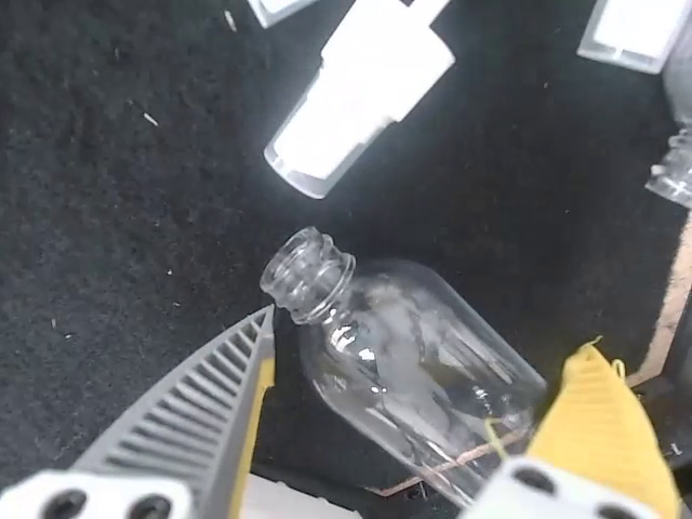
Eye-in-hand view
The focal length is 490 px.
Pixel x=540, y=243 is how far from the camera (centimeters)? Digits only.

14.2

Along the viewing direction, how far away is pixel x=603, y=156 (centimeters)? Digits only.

13.4

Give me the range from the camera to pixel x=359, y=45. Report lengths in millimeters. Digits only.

109

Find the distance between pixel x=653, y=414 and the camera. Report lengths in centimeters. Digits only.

16.0

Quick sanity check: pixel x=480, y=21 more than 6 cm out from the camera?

yes

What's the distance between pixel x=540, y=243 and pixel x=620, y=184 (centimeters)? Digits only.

2.6

